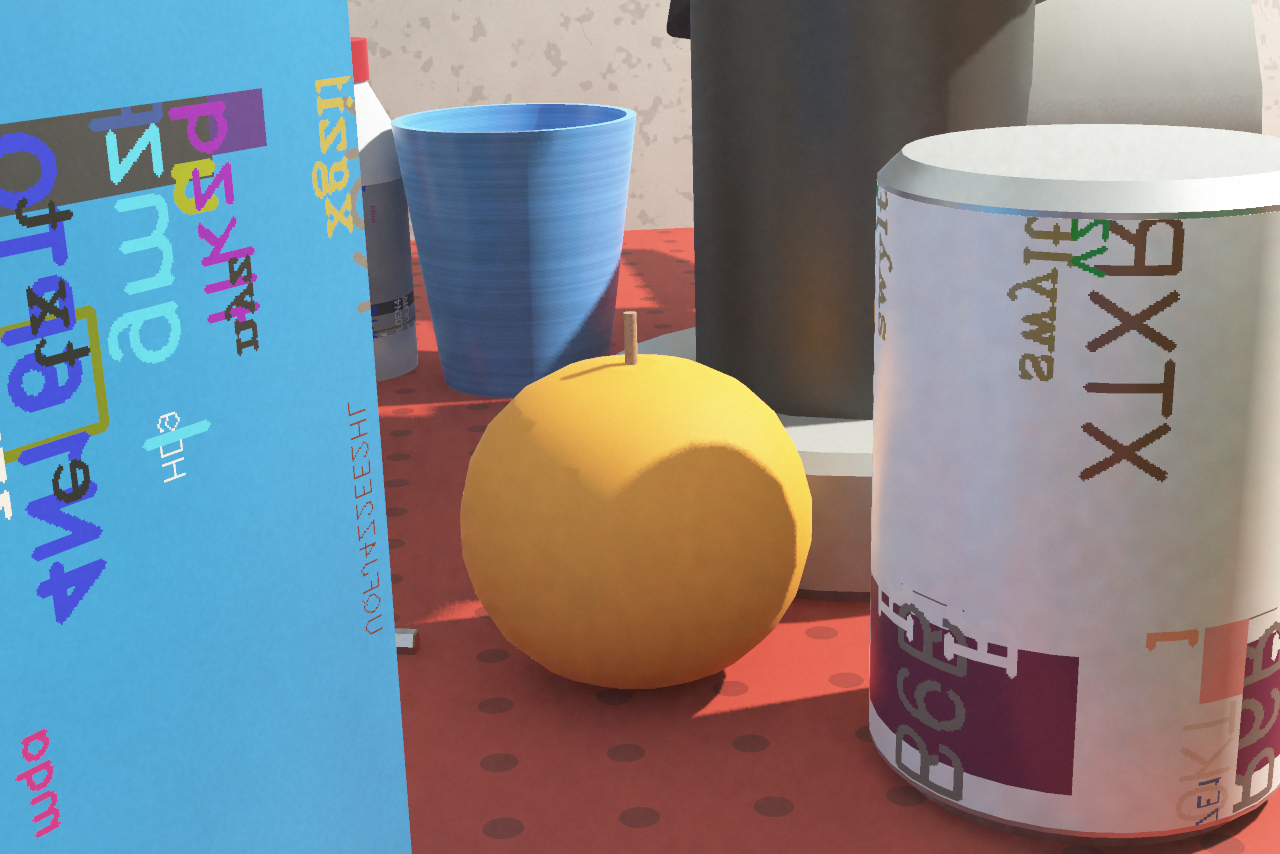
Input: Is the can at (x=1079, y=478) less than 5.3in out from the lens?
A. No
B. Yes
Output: A. No
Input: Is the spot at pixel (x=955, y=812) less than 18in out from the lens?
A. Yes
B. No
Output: A. Yes
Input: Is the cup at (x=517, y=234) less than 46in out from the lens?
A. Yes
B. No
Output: A. Yes
